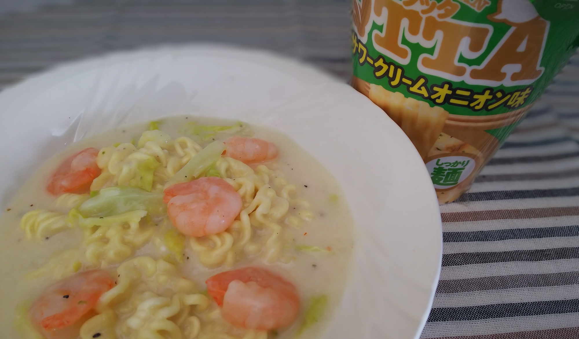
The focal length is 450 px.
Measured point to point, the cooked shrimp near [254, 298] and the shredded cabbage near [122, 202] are 3 inches apart.
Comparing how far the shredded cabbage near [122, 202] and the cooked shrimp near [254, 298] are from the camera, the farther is the shredded cabbage.
